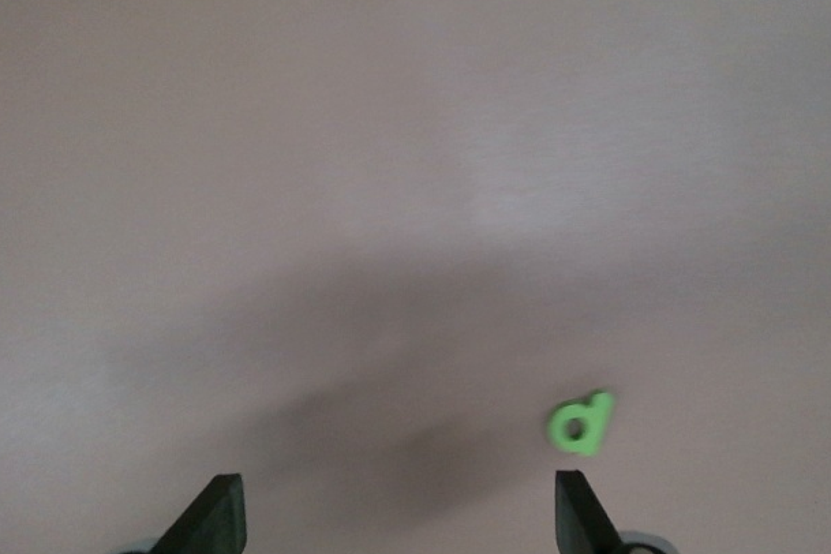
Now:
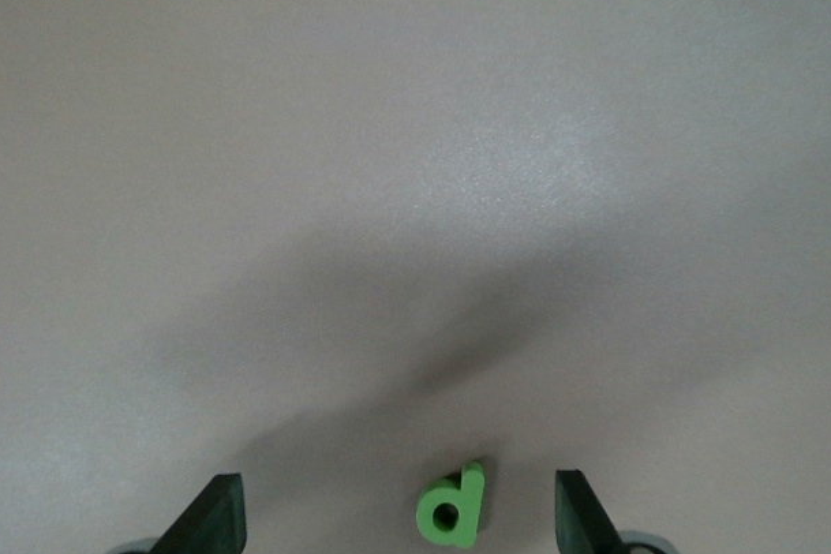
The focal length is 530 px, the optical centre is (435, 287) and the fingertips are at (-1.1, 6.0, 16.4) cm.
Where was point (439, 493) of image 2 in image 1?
[572, 409]
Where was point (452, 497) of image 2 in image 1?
[583, 412]
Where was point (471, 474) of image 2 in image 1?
[600, 396]
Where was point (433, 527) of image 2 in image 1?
[563, 436]
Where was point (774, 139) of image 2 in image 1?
out of view
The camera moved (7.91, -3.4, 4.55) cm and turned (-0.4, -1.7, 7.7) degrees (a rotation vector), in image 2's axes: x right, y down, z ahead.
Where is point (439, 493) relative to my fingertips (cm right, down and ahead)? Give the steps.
In image 1: (572, 409)
Lens distortion: small
With the camera's turn undone = (572, 409) rotated by (0.4, 1.7, -7.7) degrees = (604, 386)
Shift in x = 604 - 439 = 165 px
Pixels from centre = 604 - 435 = 169 px
Depth = (focal length * move right - pixels from centre * move ahead) / shift = (530 * 7.91 - 169 * 4.55) / 165 = (4192.3 - 768.95) / 165 = 3423.35 / 165 = 20.7 cm
Right of the camera = (x - centre x) * depth / focal length = (439 - 435) * 20.7 / 530 = 0.2 cm
Down from the camera = (y - centre y) * depth / focal length = (493 - 287) * 20.7 / 530 = 8.0 cm
From the fingertips = (right, down, depth) - fingertips = (0.2, 8.0, 20.7) - (-1.1, 6.0, 16.4) = (1.3, 2.0, 4.3) cm
Between the fingers? no
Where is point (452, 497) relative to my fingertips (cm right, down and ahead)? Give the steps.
In image 1: (583, 412)
Lens distortion: small
With the camera's turn undone = (583, 412) rotated by (0.4, 1.7, -7.7) degrees = (615, 387)
Shift in x = 615 - 452 = 163 px
Pixels from centre = 615 - 435 = 180 px
Depth = (focal length * move right - pixels from centre * move ahead) / shift = (530 * 7.91 - 180 * 4.55) / 163 = (4192.3 - 819) / 163 = 3373.3 / 163 = 20.7 cm
Right of the camera = (x - centre x) * depth / focal length = (452 - 435) * 20.7 / 530 = 0.7 cm
Down from the camera = (y - centre y) * depth / focal length = (497 - 287) * 20.7 / 530 = 8.2 cm
From the fingertips = (right, down, depth) - fingertips = (0.7, 8.2, 20.7) - (-1.1, 6.0, 16.4) = (1.8, 2.2, 4.3) cm
Between the fingers? no
